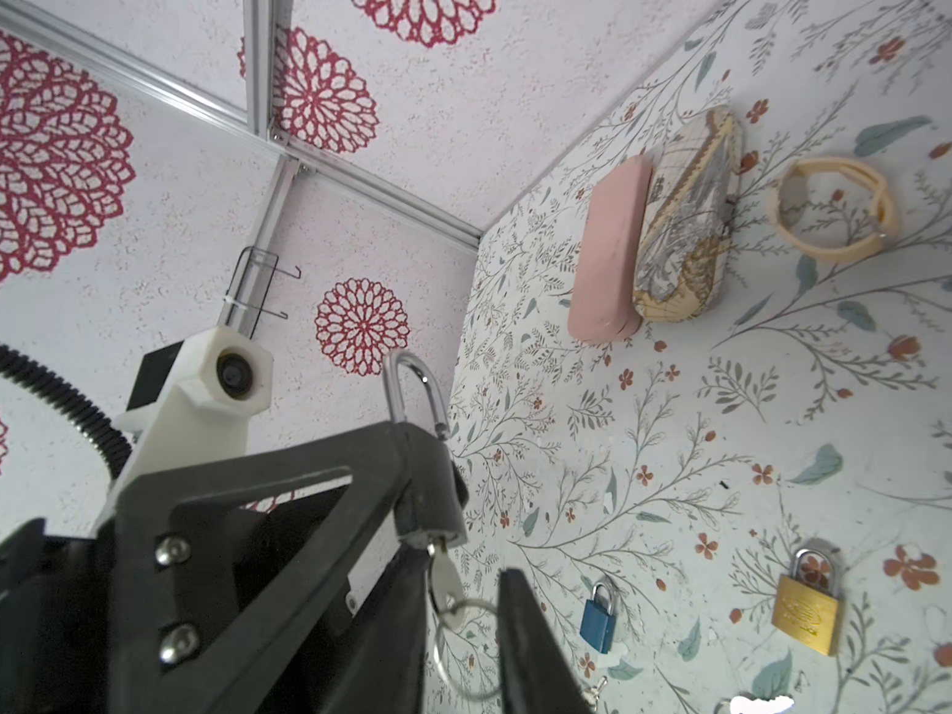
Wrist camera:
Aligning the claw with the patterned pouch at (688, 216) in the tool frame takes 168 millimeters to the right and 39 millimeters up.
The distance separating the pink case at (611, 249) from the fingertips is 341 millimeters.
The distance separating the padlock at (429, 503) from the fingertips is 21 millimeters.
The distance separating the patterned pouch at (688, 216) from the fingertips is 301 millimeters.
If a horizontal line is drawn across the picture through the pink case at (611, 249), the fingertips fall below it.
